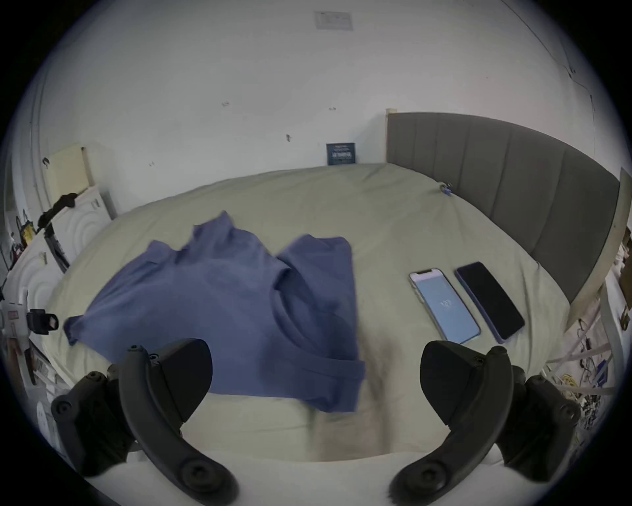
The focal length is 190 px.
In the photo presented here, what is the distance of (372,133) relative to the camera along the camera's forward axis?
3.214ft

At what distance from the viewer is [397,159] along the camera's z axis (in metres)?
0.852

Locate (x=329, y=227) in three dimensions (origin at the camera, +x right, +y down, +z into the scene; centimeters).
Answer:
(3.0, -6.0, 42.6)

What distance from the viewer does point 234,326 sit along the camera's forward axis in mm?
221

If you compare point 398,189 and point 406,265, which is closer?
point 406,265

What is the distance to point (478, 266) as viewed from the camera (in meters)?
0.278

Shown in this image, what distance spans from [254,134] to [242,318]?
1.076 metres

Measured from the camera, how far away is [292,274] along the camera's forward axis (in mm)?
287

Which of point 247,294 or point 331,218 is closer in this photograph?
point 247,294

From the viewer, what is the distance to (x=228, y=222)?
0.463 m

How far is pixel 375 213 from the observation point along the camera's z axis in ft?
1.486

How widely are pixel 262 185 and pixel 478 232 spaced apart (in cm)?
77.6

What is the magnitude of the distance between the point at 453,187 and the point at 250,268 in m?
0.657

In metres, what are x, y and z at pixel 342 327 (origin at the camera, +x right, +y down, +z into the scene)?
(0.032, 0.091, 0.215)

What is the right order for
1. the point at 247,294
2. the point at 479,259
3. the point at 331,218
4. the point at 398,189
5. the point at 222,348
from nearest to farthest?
the point at 222,348 < the point at 247,294 < the point at 479,259 < the point at 331,218 < the point at 398,189

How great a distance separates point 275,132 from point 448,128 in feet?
2.930

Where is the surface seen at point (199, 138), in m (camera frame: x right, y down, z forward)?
(-0.717, -0.704, 0.861)

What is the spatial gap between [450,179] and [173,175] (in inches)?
59.85

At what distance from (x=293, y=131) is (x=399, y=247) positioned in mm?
966

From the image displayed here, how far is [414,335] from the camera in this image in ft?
0.702

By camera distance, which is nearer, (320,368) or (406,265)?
(320,368)

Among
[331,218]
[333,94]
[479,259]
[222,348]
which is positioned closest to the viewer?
[222,348]

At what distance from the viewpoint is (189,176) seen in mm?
986
